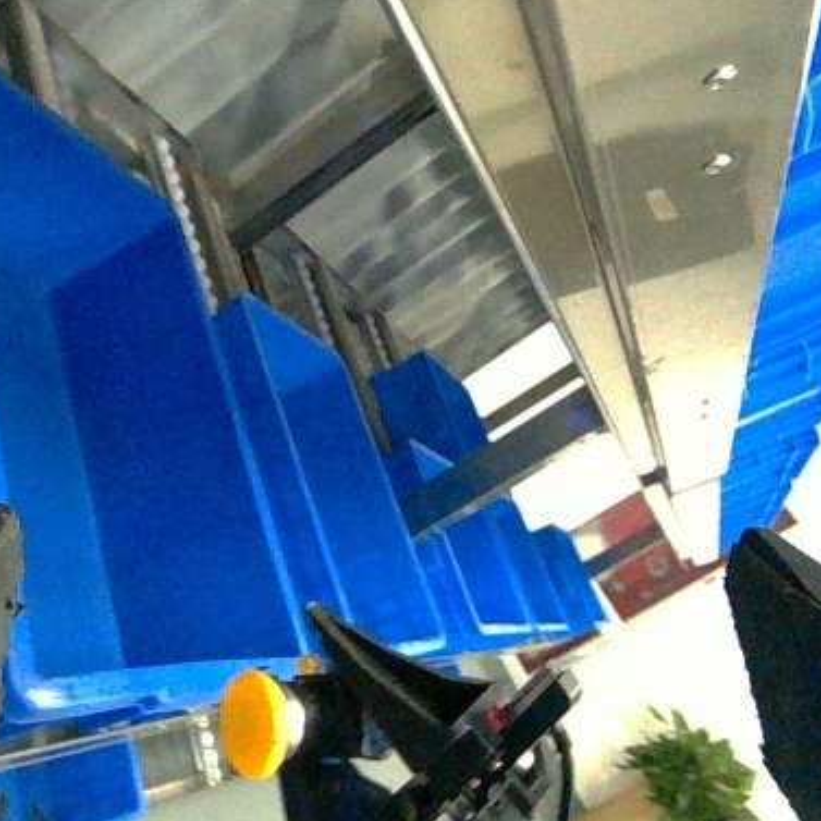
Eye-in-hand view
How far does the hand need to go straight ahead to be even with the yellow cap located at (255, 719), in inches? 5.8 in
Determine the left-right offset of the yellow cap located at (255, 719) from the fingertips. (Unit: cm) Left 2.1 cm
